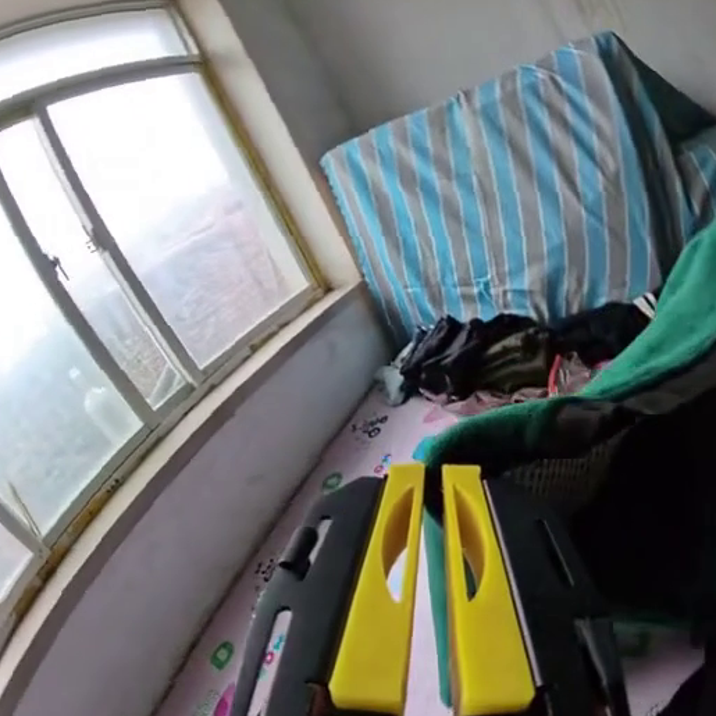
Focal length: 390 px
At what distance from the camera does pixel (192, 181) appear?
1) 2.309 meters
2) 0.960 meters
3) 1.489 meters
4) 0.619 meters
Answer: 3)
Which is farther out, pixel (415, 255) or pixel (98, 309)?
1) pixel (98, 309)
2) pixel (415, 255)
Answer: 2)
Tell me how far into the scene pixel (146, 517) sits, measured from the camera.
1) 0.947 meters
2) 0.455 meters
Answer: 1)
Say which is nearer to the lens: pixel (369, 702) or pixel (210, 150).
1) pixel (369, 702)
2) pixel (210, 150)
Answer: 1)
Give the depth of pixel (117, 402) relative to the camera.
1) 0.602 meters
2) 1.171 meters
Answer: 2)
